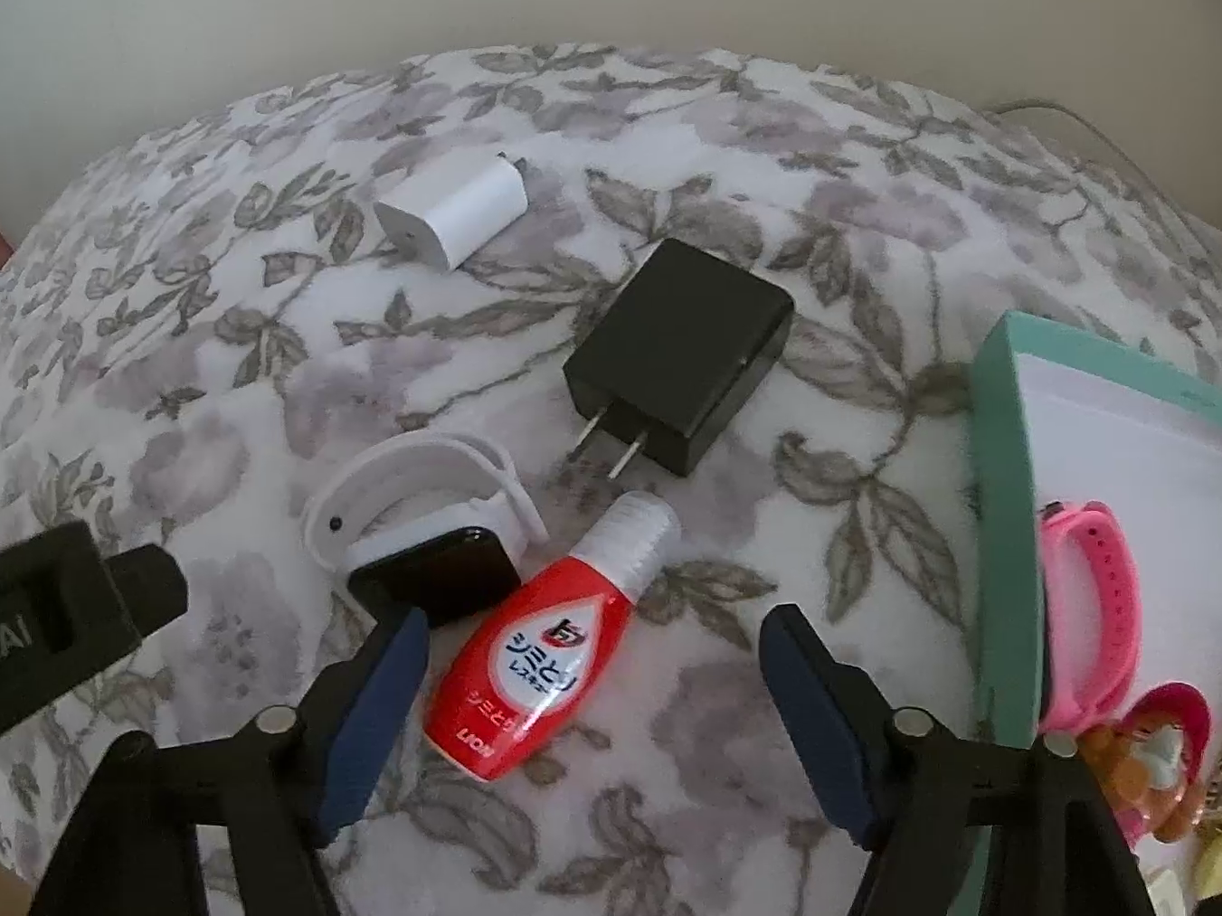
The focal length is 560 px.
Prompt: Would tapping the pink watch from the left move it closer to the middle of the image?
(a) no (b) yes
Response: a

Prompt: Name the side of the pink watch where the black charger is, left or right.
(a) right (b) left
Response: b

Prompt: Which of the black charger or the red bottle at [535, 656] has the larger y coordinate if y increases upward in the image?
(a) the red bottle (b) the black charger
Response: b

